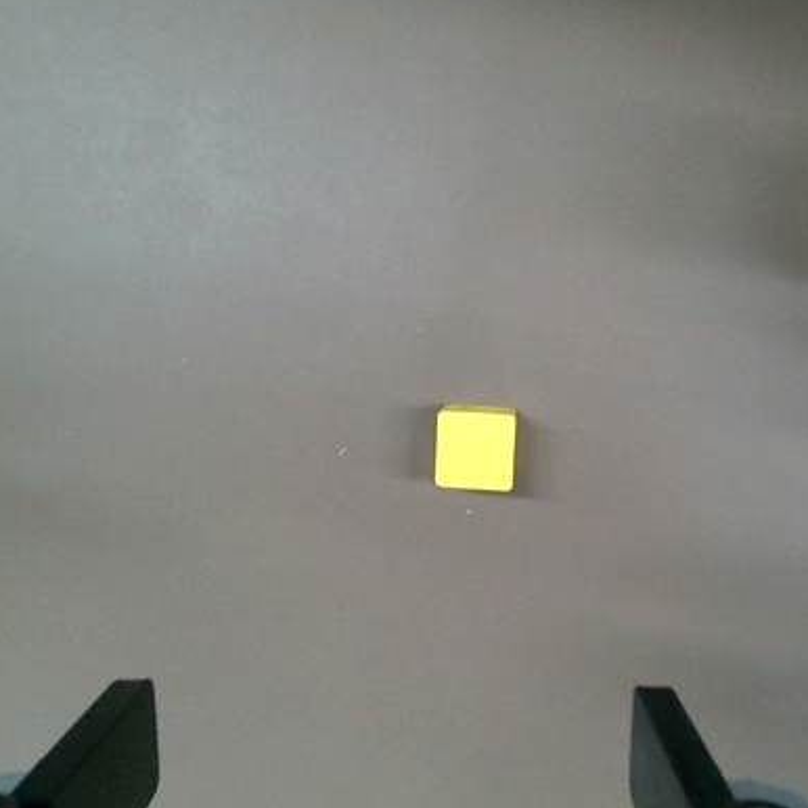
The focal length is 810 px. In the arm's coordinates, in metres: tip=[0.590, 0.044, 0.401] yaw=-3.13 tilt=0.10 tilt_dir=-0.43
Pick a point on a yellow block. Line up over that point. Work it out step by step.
Yellow block: at (476, 434)
Going straight down, the gripper lands at: (484, 463)
Offset right in the image ≈ -0.005 m
Offset up in the image ≈ 0.018 m
Image right, in the arm's axes = (cos(yaw), sin(yaw)) = (cos(-3.13), sin(-3.13)) = (-1.000, -0.012)
Image up, in the arm's axes = (-sin(yaw), cos(yaw)) = (0.012, -1.000)
Move = offset right · image right + offset up · image up = -0.005 · (-1.000, -0.012) + 0.018 · (0.012, -1.000) = (0.005, -0.018) m
Goal = tip + move = (0.590, 0.044) + (0.005, -0.018) = (0.595, 0.026) m
Length of the move = √(0.005² + (-0.018)²) = 0.019 m
Lined up before the move (within 0.02 m)? 0.019 < 0.02, so yes
